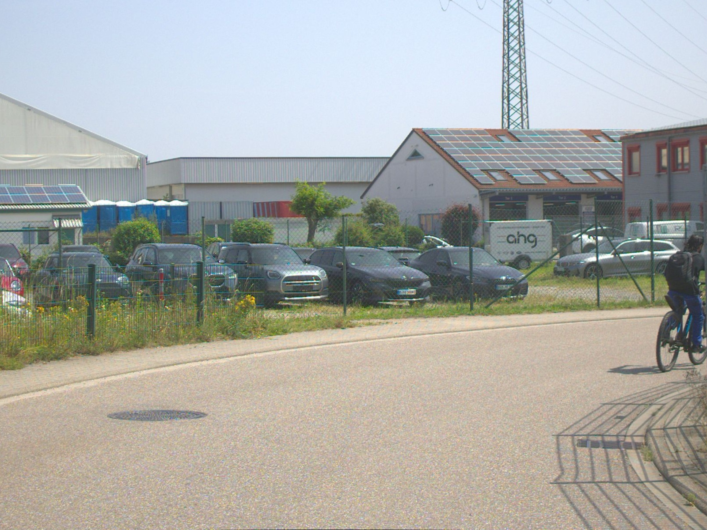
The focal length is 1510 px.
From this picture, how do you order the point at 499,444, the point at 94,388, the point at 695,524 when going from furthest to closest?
1. the point at 94,388
2. the point at 499,444
3. the point at 695,524

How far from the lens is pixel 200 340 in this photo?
2042 cm

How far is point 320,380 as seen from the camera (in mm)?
16452

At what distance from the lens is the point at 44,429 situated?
1209 centimetres

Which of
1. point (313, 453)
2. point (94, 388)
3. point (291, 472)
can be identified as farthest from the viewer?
point (94, 388)

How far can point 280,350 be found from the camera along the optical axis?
19.9m

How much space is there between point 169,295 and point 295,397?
743 cm

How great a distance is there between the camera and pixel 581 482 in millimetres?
9830

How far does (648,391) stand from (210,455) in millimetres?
6417

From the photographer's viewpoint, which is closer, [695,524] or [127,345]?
[695,524]

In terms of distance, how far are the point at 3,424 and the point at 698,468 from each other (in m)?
5.60

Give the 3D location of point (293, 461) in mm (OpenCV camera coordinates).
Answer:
(-422, 1364, 10547)

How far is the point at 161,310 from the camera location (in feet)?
66.3

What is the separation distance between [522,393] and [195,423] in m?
4.10

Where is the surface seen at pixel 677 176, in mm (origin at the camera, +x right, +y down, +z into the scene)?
(16970, -4608, 79646)

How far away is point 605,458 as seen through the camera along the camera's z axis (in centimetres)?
1093

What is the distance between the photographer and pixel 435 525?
327 inches

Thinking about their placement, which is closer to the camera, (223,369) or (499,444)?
(499,444)

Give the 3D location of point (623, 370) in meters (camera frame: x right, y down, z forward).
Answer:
(3.23, 1.25, 18.21)

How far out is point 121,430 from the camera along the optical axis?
39.9 feet

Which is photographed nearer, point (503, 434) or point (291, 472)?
point (291, 472)

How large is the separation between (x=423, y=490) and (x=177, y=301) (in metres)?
14.8

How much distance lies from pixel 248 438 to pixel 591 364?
26.3 feet
